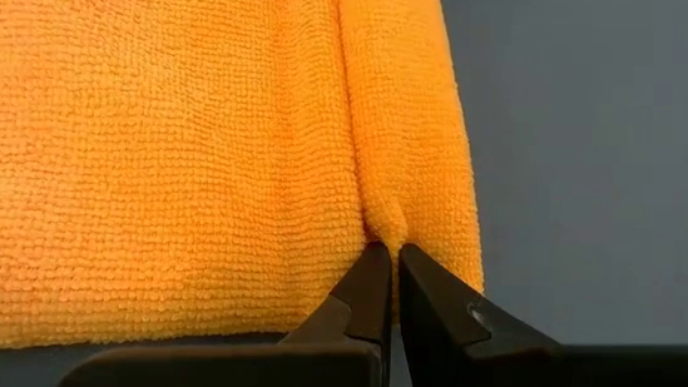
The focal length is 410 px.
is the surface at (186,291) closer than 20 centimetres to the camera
Yes.
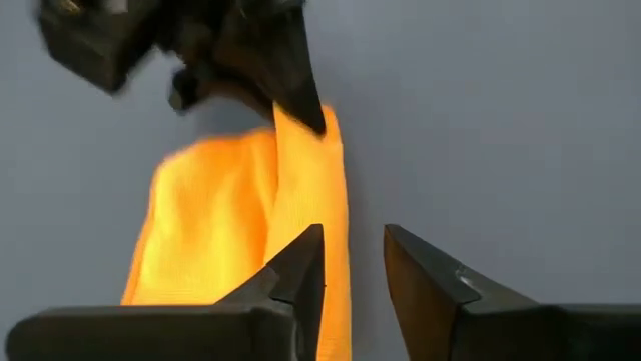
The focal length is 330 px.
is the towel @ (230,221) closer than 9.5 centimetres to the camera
No.
